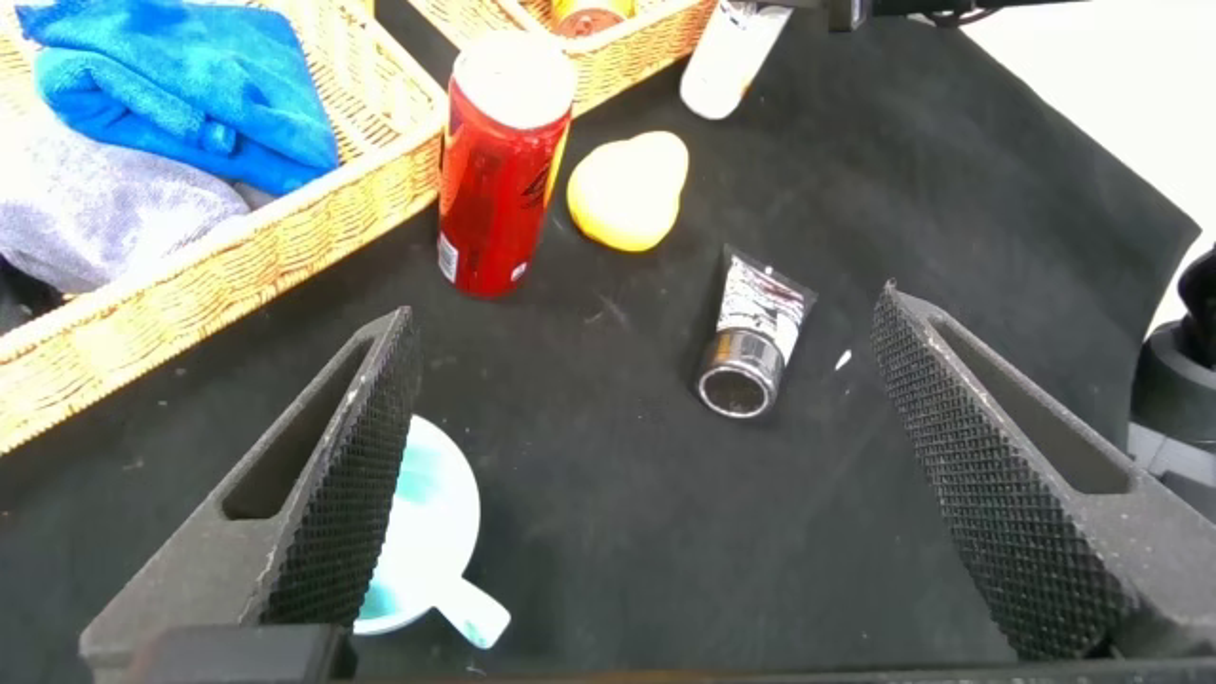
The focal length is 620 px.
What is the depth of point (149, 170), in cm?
28.2
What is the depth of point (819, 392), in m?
0.41
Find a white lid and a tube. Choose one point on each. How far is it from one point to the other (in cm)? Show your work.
White lid: at (513, 73), depth ≈ 26.7 cm
Tube: at (766, 301), depth ≈ 40.0 cm
Gap in the image plane ≈ 17.3 cm
Depth gap = 40.0 - 26.7 = 13.3 cm
Straight-line distance = √(gap in the image plane² + depth gap²) = √(17.3² + 13.3²) = 21.8 cm
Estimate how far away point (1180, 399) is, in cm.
48.5
